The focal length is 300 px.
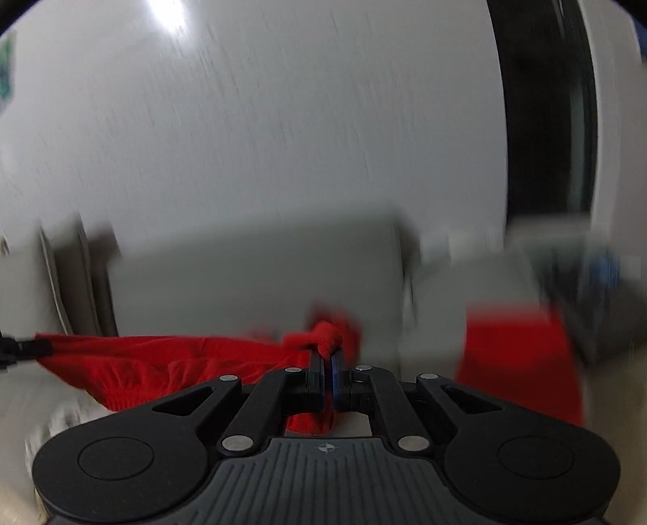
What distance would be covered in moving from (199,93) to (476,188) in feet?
2.722

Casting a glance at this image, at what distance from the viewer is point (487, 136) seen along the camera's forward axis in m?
0.676

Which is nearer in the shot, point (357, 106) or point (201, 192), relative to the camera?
point (357, 106)

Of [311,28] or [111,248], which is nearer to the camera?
[311,28]

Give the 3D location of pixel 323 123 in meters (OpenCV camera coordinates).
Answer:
(-0.015, -0.411, 0.701)

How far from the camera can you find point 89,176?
0.771 meters

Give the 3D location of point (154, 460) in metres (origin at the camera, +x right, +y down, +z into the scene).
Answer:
(-0.036, 0.036, 0.046)

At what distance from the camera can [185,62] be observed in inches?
23.86

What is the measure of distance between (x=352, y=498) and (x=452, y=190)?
0.848m

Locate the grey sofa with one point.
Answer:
[250,279]

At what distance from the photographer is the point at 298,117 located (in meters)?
0.696

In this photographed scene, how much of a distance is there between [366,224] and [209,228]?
47.5cm

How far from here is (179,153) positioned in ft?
2.447

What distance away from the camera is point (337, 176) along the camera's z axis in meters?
0.767

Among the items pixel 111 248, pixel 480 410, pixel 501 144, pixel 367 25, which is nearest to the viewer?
pixel 480 410

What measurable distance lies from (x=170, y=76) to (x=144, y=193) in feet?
1.258

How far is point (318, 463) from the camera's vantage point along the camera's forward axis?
0.051m

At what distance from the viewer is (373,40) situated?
0.577 meters
